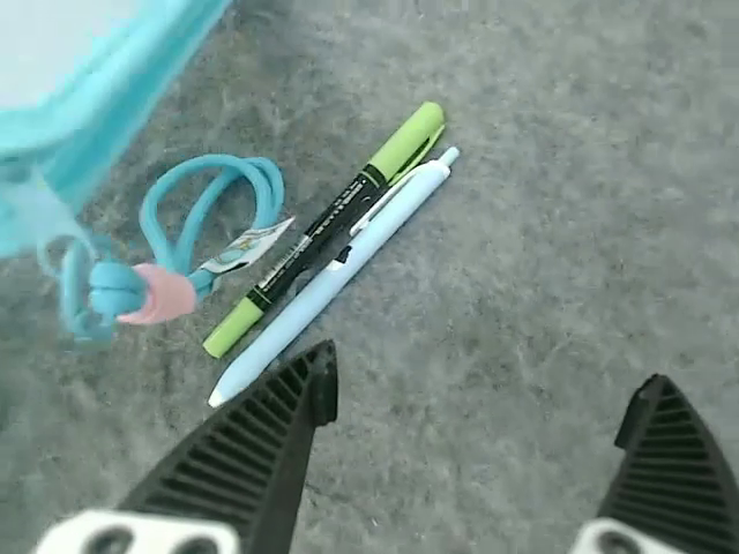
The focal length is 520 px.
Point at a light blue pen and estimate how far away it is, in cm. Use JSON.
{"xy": [394, 210], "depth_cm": 21.9}
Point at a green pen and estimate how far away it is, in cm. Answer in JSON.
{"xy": [419, 133], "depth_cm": 22.7}
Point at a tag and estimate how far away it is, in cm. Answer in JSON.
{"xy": [252, 245], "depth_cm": 19.5}
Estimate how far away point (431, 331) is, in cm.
21.7
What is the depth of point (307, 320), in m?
0.213
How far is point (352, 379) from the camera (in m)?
0.212
